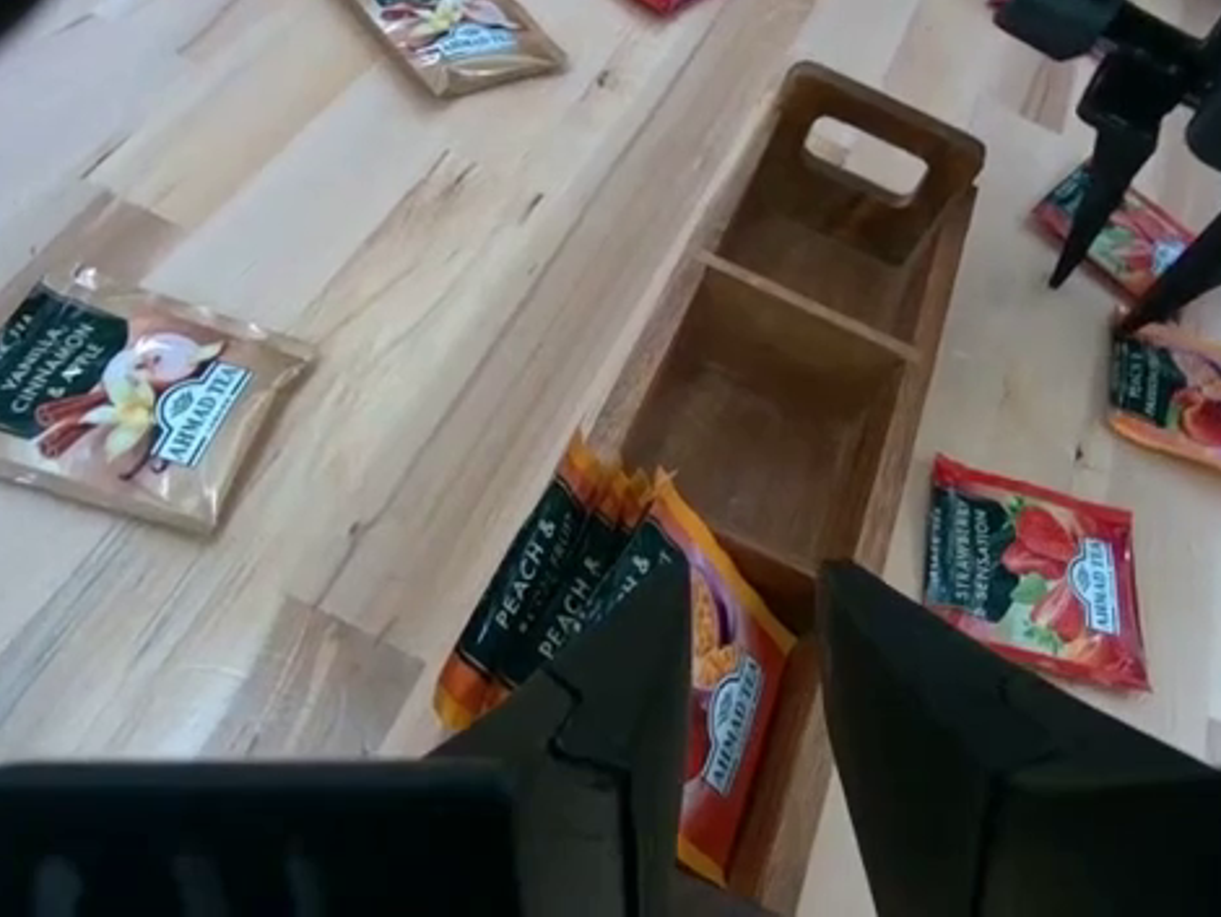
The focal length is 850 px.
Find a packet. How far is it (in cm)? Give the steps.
Position in the image: (1027, 549)
Opposite edges: (928, 544), (1137, 607)
Apparent size = √((1137 − 928)² + (607 − 544)²) = 218 px
Actual size ≈ 7.3 cm
Distance = focal length × actual size ÷ apparent size = 850 × 7.3 ÷ 218 = 28.5 cm
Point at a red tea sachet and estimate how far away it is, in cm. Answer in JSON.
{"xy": [1201, 396], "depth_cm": 32.8}
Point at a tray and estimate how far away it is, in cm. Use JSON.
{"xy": [767, 396], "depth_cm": 27.1}
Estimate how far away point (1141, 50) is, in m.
0.273
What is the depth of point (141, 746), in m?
0.191
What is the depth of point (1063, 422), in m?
0.308
